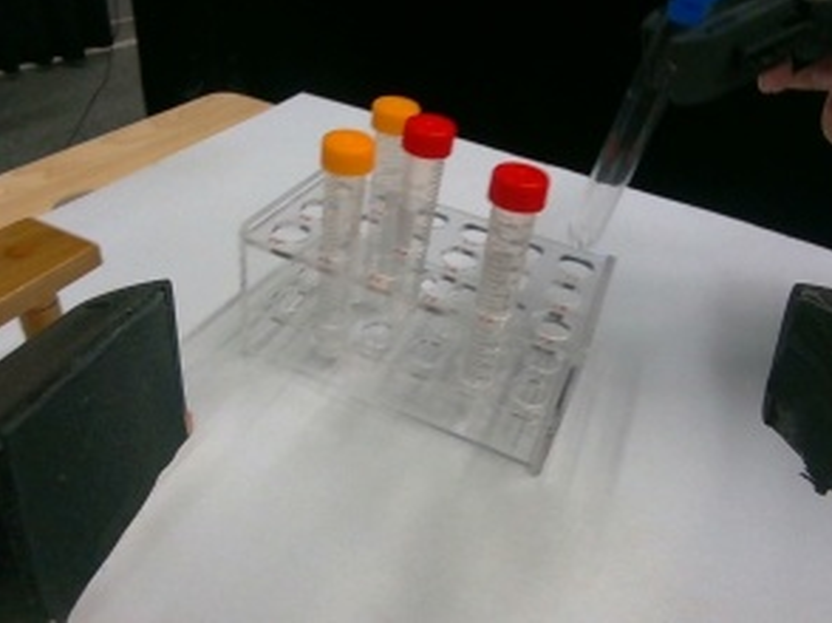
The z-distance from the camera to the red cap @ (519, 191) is 21.2 centimeters.
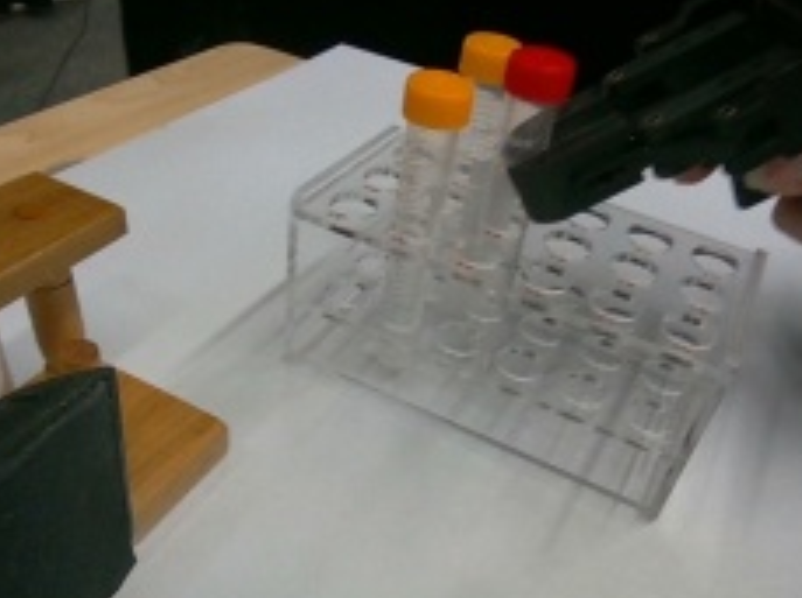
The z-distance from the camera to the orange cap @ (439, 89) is 22.3 centimeters.
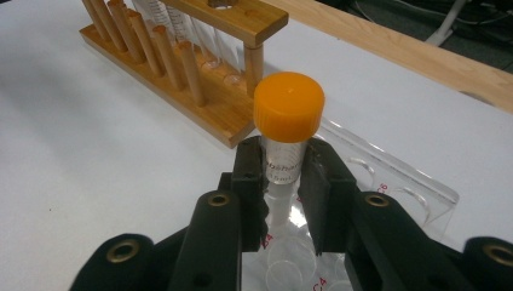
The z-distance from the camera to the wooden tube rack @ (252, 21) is 16.7 centimeters.
